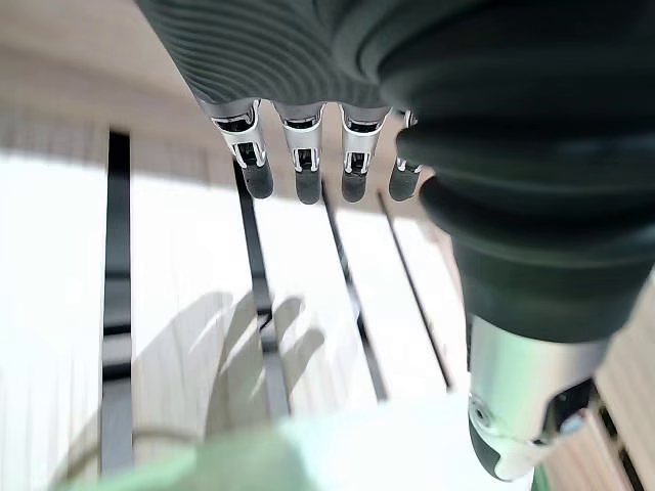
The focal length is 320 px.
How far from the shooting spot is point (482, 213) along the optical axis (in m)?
0.066

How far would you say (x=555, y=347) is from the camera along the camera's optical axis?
71 mm

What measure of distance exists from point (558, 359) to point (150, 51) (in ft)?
0.887

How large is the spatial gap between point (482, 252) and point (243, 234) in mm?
223

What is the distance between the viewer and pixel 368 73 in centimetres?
6.4

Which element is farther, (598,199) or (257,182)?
(257,182)

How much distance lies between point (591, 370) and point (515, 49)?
0.227 feet

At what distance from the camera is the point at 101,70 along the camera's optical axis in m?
0.208

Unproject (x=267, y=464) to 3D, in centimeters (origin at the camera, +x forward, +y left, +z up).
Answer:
(20.1, 4.2, -12.6)

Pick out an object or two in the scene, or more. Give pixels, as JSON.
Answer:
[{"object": "cabbage", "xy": [308, 451]}]

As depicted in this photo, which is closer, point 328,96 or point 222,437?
point 328,96

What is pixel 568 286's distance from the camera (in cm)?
6.4

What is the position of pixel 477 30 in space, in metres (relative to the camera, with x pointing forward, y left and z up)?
(0.047, -0.021, 0.034)

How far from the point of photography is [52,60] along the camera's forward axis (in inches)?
7.64

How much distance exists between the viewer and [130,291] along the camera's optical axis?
199 millimetres

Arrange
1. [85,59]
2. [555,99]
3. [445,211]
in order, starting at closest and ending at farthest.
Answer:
[555,99]
[445,211]
[85,59]

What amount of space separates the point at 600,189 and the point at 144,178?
257 mm

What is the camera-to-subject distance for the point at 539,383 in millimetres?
75
